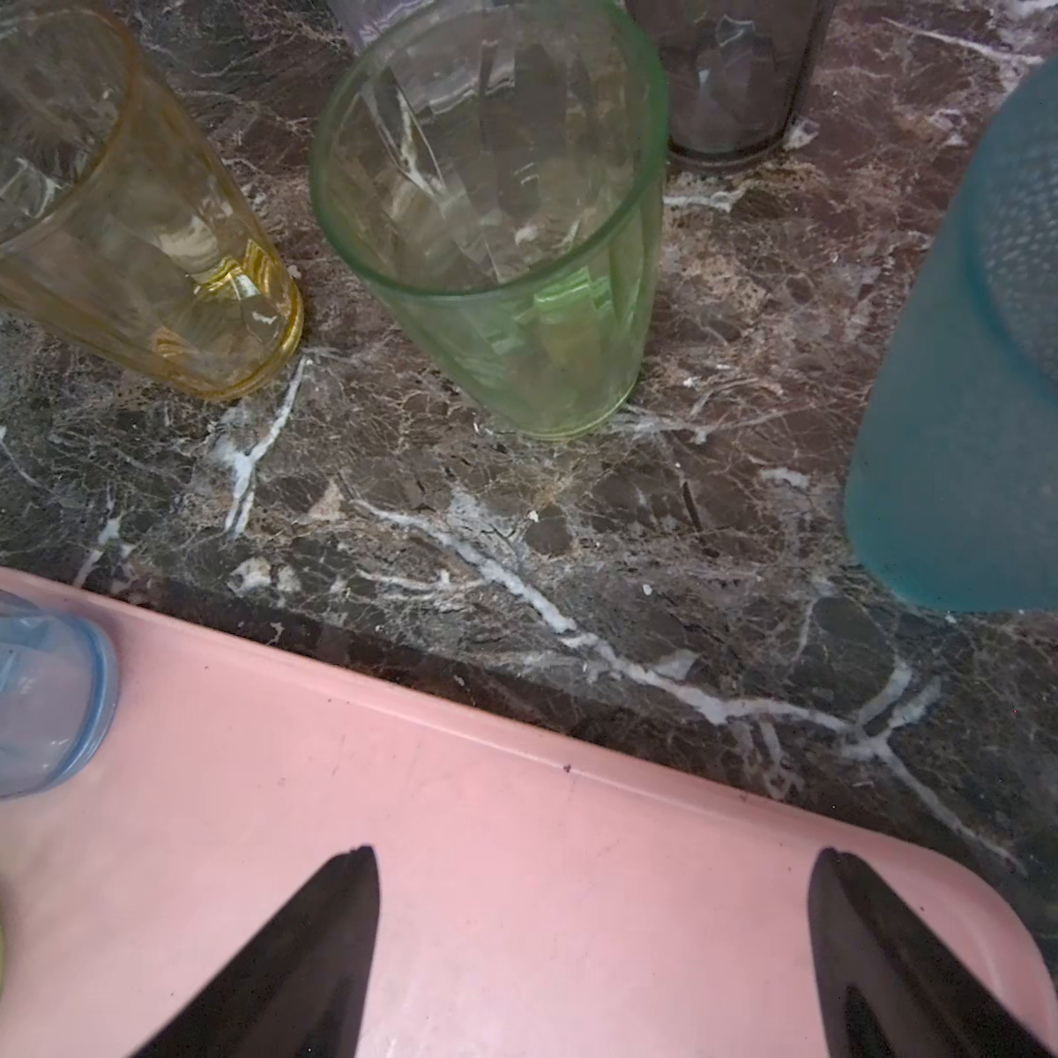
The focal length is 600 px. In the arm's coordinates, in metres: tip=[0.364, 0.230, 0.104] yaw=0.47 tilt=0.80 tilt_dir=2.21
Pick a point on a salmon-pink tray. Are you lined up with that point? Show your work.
Salmon-pink tray: pixel (592, 920)
Where the gripper would land, going straight down: (632, 826)
Error right in the image ≈ -0.012 m
Error up in the image ≈ -0.024 m
Image right, in the arm's axes = (cos(yaw), sin(yaw)) = (cos(0.47), sin(0.47)) = (0.892, 0.453)
Image up, in the arm's axes = (-sin(yaw), cos(yaw)) = (-0.453, 0.892)
Move = error right · image right + error up · image up = -0.012 · (0.892, 0.453) + (-0.024) · (-0.453, 0.892) = (0.000, -0.027) m
Target = tip + move = (0.364, 0.230) + (0.000, -0.027) = (0.364, 0.203) m
Length of the move = √(0.000² + (-0.027)²) = 0.027 m
Lined up (within 0.02 m)? 0.027 ≥ 0.02, so no
